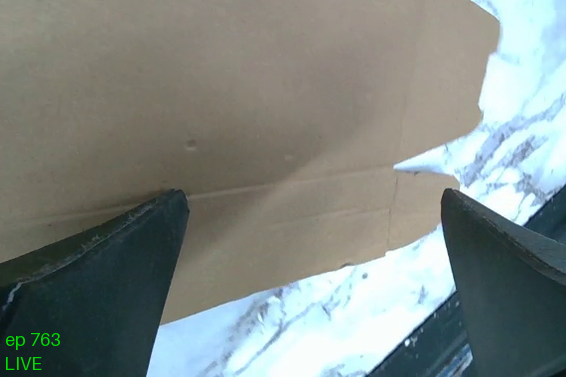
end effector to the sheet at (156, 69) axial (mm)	23
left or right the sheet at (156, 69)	left
